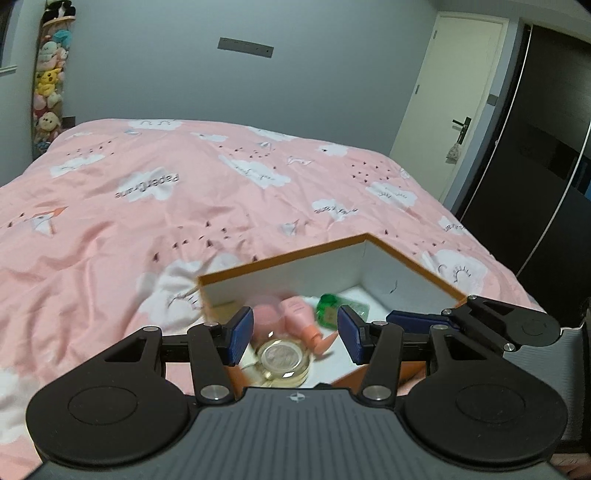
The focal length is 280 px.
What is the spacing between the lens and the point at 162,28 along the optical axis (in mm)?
1315

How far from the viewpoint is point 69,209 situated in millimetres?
437

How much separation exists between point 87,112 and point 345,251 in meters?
2.185

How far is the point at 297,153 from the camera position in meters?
1.162

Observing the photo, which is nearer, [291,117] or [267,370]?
[267,370]

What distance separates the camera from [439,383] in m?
0.058

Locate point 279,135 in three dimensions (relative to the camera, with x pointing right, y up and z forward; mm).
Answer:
(-85, 563, 1317)

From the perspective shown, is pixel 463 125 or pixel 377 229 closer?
pixel 377 229

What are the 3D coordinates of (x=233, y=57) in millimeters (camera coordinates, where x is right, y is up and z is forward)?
(-471, 1409, 1658)

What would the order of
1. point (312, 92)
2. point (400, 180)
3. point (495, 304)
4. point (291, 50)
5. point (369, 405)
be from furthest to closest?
1. point (312, 92)
2. point (291, 50)
3. point (400, 180)
4. point (495, 304)
5. point (369, 405)

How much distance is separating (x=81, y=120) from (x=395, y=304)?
2.338 metres

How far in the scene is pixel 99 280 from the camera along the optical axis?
1.120 feet

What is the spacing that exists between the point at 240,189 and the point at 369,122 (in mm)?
2138

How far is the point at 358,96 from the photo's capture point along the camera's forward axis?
2.165m

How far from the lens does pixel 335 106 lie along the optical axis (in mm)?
2175

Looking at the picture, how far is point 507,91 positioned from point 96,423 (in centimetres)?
253.6

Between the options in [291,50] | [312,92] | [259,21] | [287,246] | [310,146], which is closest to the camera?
[287,246]

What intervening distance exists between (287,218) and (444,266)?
0.404m

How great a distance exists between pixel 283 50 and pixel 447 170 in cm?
167.9

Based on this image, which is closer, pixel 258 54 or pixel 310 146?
pixel 310 146

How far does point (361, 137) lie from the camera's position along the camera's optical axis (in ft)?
8.015

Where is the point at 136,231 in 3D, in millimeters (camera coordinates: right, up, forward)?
(-293, 27, 443)

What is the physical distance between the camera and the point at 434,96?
2.038m
